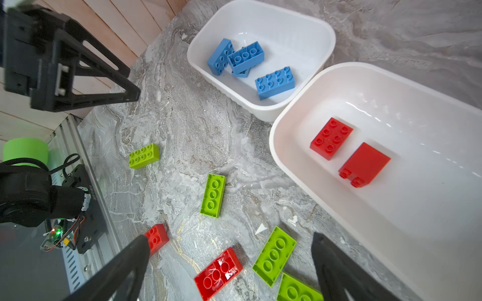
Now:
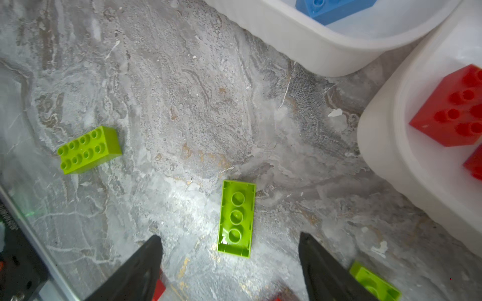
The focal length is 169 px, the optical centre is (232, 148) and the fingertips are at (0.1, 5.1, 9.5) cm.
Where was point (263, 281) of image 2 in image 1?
[225, 238]
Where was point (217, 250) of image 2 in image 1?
[201, 217]
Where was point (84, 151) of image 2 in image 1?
[142, 155]
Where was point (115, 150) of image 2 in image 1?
[157, 156]
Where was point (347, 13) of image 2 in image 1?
[278, 92]
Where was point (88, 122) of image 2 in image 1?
[145, 142]
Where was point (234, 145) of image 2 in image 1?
[218, 156]
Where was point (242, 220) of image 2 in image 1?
[215, 197]
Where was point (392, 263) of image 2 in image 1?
[299, 229]
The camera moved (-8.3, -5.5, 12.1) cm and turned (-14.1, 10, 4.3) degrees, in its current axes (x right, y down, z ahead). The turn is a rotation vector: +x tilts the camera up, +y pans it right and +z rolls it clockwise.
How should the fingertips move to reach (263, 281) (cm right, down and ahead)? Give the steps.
In image 1: (225, 238)
Lens distortion: small
Without the rotation = (225, 238) rotated by (14.1, -10, -4.3) degrees = (202, 192)
Parallax in y = 192 - 281 = -89 px
Pixels from centre = 192 - 148 = 44 px
Depth = (focal length * move down - pixels from centre * move ahead) / parallax = (169 * (-5.5) - 44 * 12.1) / (-89) = (-929.5 - 532.4) / (-89) = -1461.9 / (-89) = 16.4 cm
Right of the camera ≈ 3.1 cm
Down from the camera ≈ 12.1 cm
Offset = (right, down, depth) - fingertips = (3.1, 12.1, 16.4) - (0.1, 5.1, 9.5) = (3.0, 7.0, 6.9) cm
Is that point where the fingertips would close? no
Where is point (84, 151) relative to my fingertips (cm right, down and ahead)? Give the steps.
In image 1: (142, 155)
Lens distortion: small
Without the rotation = (142, 155) rotated by (14.1, -10, -4.3) degrees = (97, 120)
Parallax in y = 120 - 151 = -31 px
Pixels from centre = 120 - 148 = -28 px
Depth = (focal length * move down - pixels from centre * move ahead) / parallax = (169 * (-5.5) - (-28) * 12.1) / (-31) = (-929.5 - (-338.8)) / (-31) = -590.7 / (-31) = 19.1 cm
Right of the camera = (x - centre x) * depth / focal length = (84 - 232) * 19.1 / 169 = -16.7 cm
Down from the camera = (y - centre y) * depth / focal length = (151 - 148) * 19.1 / 169 = 0.3 cm
Offset = (right, down, depth) - fingertips = (-16.7, 0.3, 19.1) - (0.1, 5.1, 9.5) = (-16.8, -4.8, 9.6) cm
Is that point where the fingertips would close? no
